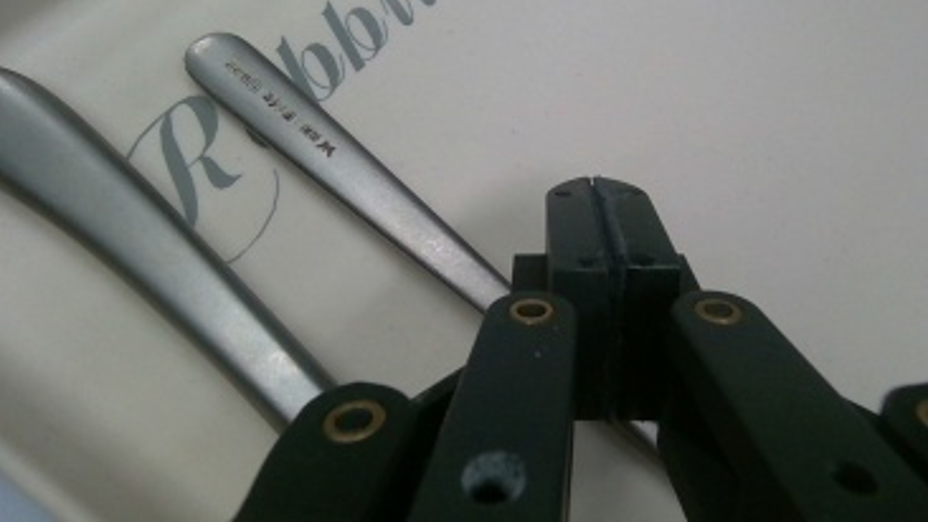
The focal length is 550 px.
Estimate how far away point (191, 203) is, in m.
0.10
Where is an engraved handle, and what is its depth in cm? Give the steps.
Position in the image: (328, 163)
Endpoints: (331, 189), (364, 150)
Span in the image = sqrt((364 - 331)**2 + (189 - 150)**2) = 51 px
True span ~ 1.0 cm
Depth = focal length * true span / span in the image = 550 * 1.0 / 51 = 10.8 cm
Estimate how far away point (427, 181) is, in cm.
11.4
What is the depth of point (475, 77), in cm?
12.5
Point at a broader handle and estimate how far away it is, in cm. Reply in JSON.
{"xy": [138, 244], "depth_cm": 9.4}
